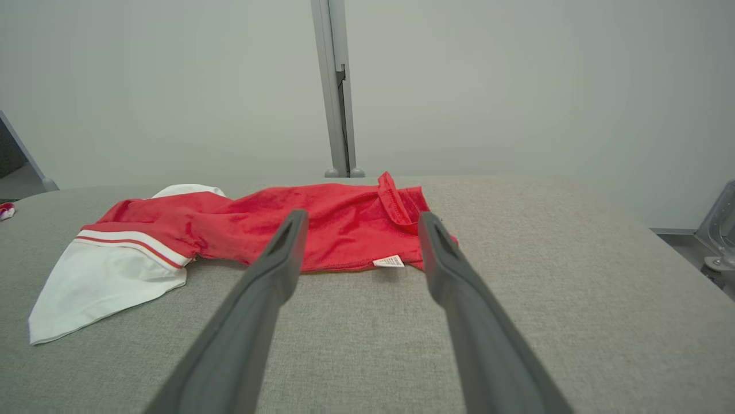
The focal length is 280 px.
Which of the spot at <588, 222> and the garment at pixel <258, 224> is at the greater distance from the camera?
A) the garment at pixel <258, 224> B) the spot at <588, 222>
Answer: B)
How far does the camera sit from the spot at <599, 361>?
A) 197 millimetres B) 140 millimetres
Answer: A)
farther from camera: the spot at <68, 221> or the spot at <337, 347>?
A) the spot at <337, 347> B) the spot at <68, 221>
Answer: B)
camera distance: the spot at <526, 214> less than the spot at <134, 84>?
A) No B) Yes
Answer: B)
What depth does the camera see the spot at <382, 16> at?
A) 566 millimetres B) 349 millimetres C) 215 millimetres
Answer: A)
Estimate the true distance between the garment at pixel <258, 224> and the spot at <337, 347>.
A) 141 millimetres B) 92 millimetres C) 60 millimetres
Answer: A)
